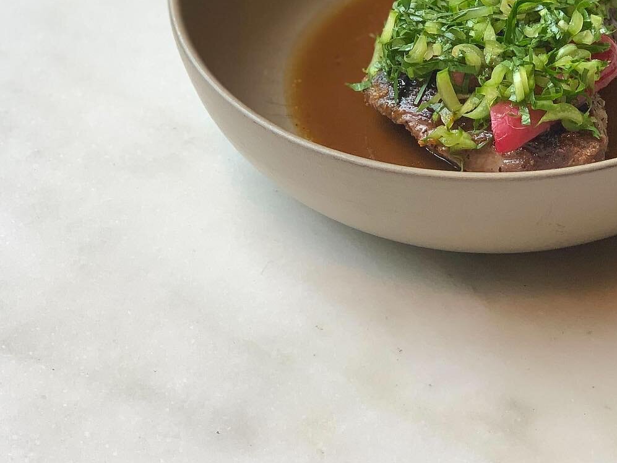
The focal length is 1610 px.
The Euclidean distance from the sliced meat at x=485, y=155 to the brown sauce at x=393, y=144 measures 0.035 metres.
